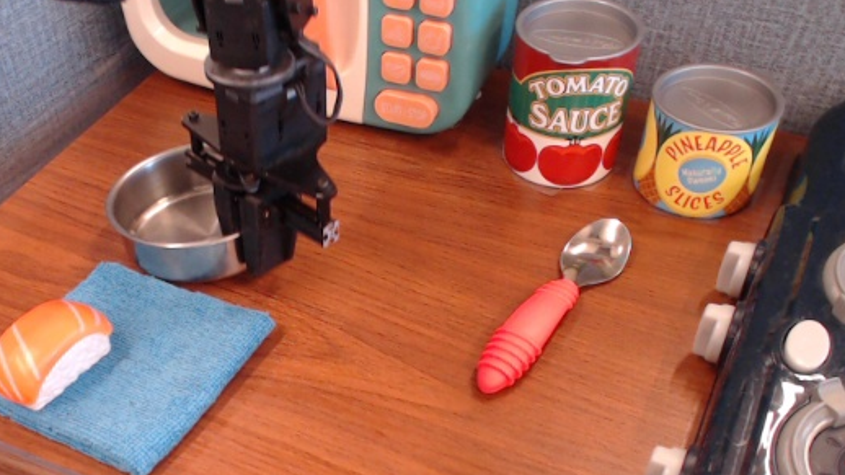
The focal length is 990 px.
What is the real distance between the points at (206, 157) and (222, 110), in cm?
4.9
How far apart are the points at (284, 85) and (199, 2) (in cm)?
5.0
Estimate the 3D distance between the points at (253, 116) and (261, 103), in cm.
0.7
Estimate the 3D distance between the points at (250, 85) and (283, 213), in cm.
6.5
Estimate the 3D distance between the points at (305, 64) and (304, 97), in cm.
1.5
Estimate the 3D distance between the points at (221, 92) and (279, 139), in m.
0.03
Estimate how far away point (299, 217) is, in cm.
45.9
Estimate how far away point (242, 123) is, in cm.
44.5
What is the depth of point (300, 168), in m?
0.45
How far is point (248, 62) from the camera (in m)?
0.43
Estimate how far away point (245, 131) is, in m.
0.45
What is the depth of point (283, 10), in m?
0.42
